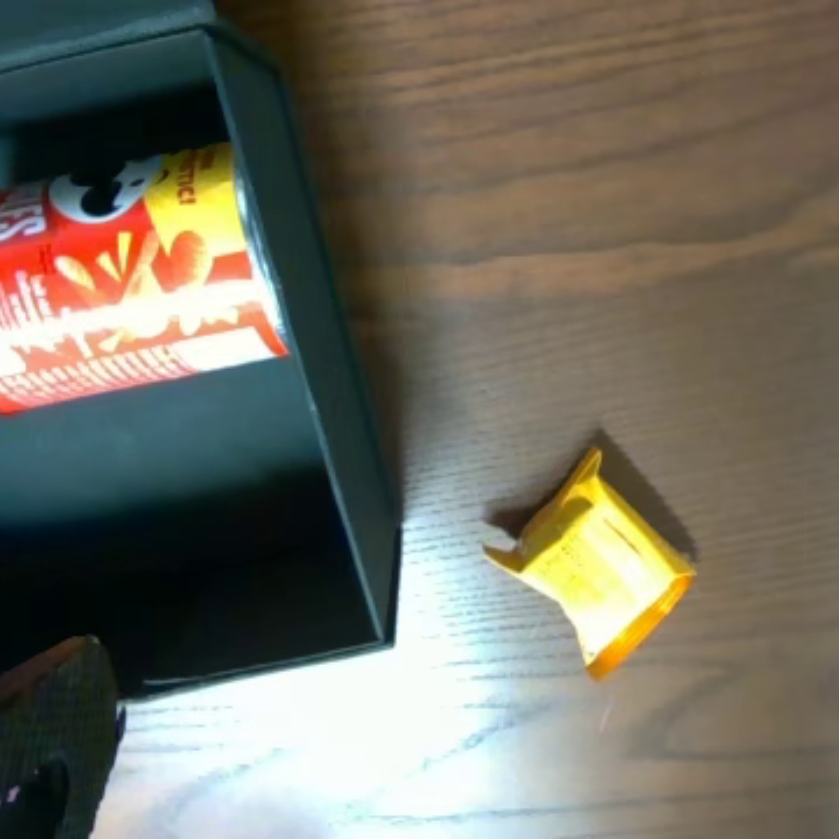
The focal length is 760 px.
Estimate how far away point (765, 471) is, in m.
0.312
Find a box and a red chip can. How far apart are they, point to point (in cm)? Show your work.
Box: at (164, 516), depth ≈ 30.1 cm
Red chip can: at (87, 287), depth ≈ 20.6 cm
Offset in the image plane ≈ 7.7 cm
Depth offset = 30.1 − 20.6 = 9.5 cm
Straight-line distance = √(offset in the image plane² + depth offset²) = √(7.7² + 9.5²) = 12.2 cm
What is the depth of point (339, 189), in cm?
26.9
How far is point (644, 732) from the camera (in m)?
0.350
